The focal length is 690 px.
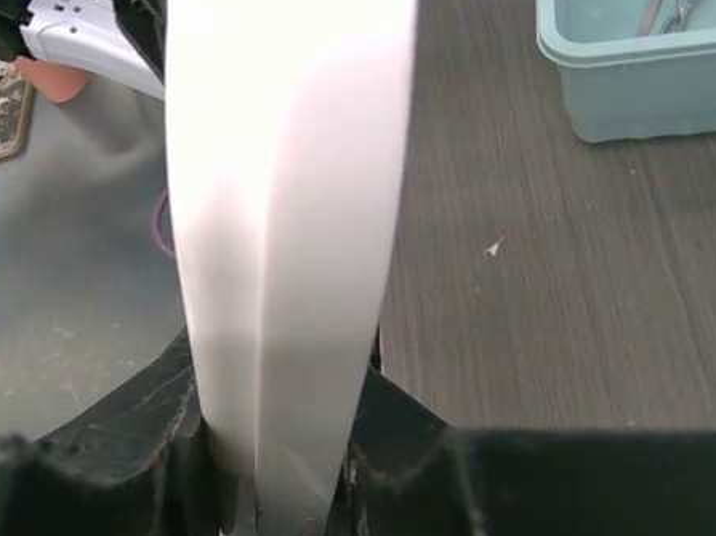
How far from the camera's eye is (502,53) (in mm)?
675

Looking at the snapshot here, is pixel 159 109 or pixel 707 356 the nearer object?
pixel 707 356

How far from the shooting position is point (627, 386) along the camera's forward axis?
1.713 ft

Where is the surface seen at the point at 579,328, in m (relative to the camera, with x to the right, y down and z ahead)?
(0.165, 0.046, 0.548)

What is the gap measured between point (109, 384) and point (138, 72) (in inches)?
11.34

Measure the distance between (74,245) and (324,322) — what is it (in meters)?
0.709

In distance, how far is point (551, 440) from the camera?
0.035 metres

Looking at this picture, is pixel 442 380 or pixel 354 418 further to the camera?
pixel 442 380

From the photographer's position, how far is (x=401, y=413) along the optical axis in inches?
3.46

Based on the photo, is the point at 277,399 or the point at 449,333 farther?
the point at 449,333

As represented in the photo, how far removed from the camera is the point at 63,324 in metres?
0.669

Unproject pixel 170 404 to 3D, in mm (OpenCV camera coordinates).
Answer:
(-24, 18, 88)

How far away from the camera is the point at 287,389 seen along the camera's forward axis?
0.244 feet

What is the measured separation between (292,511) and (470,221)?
0.533m

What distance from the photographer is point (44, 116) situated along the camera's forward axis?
808 millimetres

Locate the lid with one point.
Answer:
(295, 175)

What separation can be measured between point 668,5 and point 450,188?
0.253m

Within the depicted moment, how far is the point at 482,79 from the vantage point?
0.668 m
